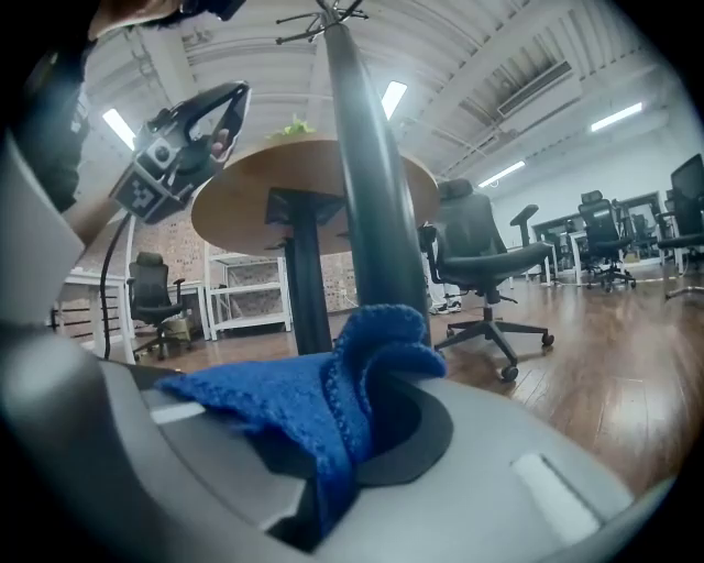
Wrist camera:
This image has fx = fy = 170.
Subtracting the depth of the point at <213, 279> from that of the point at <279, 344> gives -70 cm.
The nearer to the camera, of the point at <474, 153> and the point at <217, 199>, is the point at <217, 199>.
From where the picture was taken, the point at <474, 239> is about 100 cm away.
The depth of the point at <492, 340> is 88 cm.
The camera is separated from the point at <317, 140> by 24 cm.
